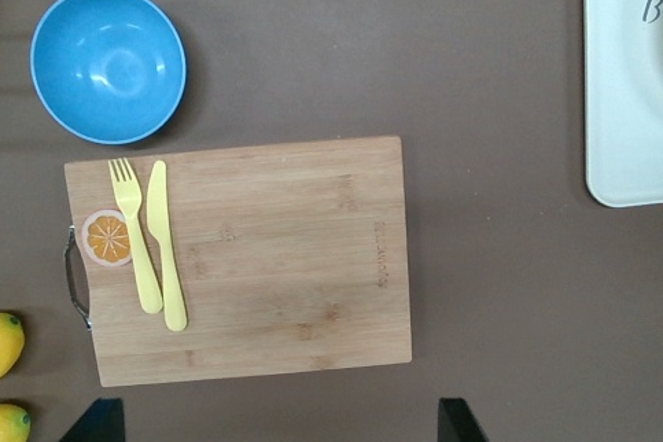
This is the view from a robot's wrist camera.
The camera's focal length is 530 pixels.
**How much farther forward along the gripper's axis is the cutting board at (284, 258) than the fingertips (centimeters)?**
37.3

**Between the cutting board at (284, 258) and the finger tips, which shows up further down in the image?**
the finger tips

